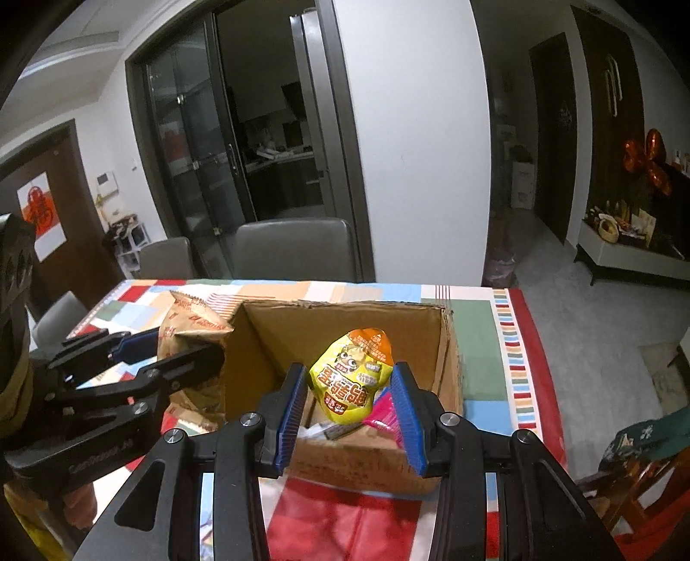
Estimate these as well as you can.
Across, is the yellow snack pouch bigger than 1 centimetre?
yep

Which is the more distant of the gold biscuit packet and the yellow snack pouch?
the gold biscuit packet

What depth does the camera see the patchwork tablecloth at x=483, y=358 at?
approximately 35.7 centimetres

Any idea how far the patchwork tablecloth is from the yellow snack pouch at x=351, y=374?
approximately 32.0 centimetres

